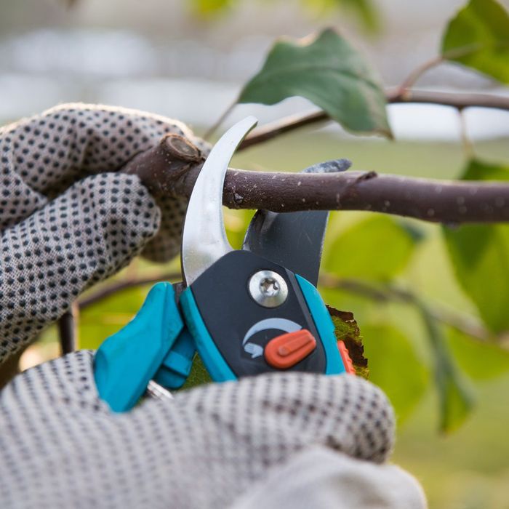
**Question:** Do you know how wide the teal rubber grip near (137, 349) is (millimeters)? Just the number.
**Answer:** 21

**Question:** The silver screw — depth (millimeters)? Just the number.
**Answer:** 429

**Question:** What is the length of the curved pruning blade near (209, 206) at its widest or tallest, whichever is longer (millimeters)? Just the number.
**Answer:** 69

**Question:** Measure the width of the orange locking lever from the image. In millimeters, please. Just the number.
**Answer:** 12

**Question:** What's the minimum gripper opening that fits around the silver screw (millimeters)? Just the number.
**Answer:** 16

